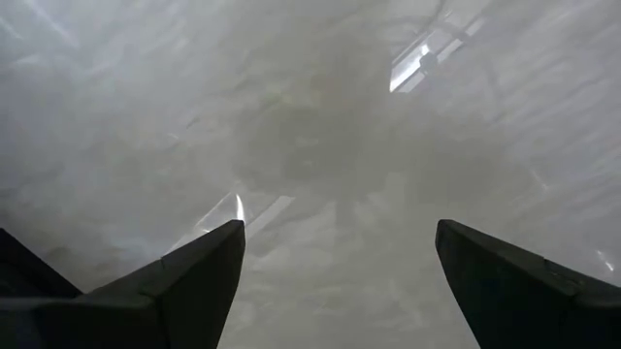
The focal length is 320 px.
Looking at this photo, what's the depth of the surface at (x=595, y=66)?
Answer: 11.4 cm
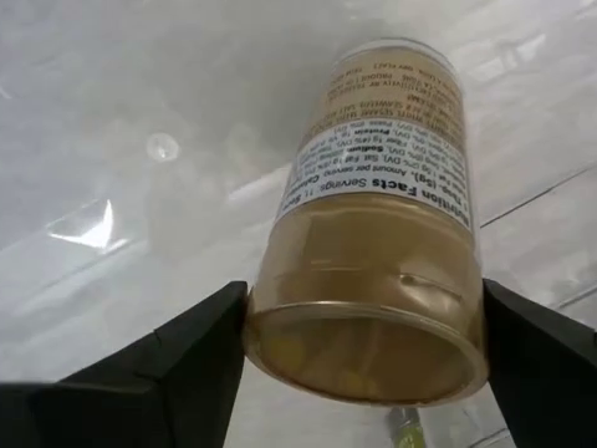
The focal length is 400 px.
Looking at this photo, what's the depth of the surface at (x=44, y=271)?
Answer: 20.3 cm
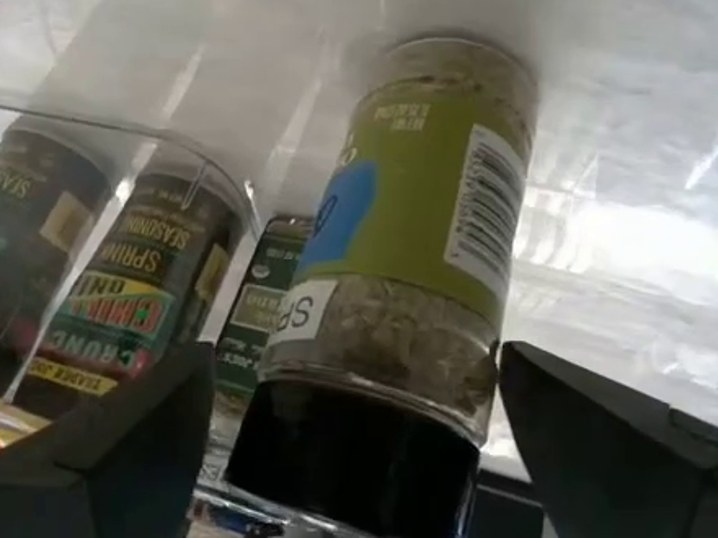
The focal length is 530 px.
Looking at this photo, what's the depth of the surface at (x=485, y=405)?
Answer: 9.6 cm
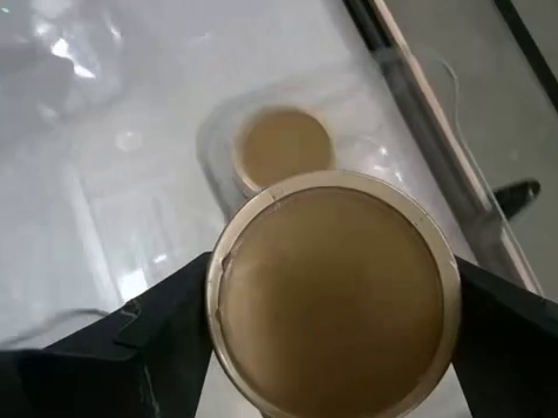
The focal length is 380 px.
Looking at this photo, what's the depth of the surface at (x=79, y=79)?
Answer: 33.7 cm
